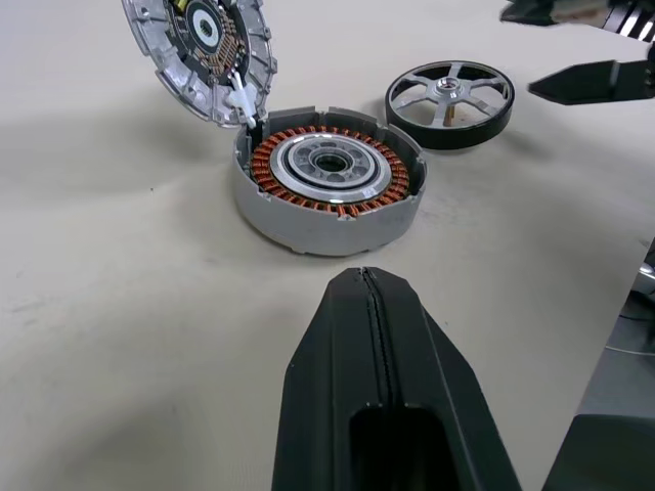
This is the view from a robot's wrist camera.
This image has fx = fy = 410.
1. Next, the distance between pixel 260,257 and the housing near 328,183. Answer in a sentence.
As the crow flies, pixel 260,257 to the housing near 328,183 is 4.5 centimetres.
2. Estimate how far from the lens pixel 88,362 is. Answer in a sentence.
Relative to the camera, pixel 88,362 sits at a depth of 13.3 centimetres.
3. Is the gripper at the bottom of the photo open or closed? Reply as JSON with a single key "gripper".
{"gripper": "closed"}
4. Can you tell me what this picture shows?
A black gripper points towards a disassembled electric motor lying on a pale table, with a spoked wheel-like part beside it and another black gripper at the upper right.
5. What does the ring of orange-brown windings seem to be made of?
Copper wire
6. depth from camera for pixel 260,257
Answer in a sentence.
In camera coordinates, pixel 260,257 has a depth of 17.8 centimetres.
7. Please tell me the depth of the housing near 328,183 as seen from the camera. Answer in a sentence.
In camera coordinates, the housing near 328,183 has a depth of 18.3 centimetres.
